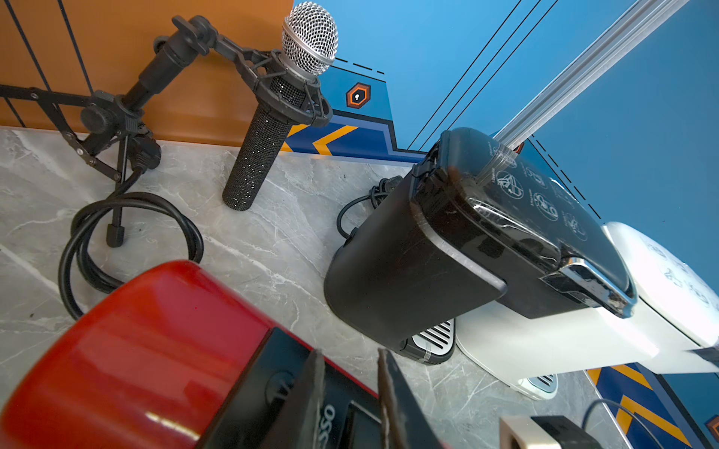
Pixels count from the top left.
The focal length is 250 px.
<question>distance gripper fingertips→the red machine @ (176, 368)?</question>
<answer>0.063 m</answer>
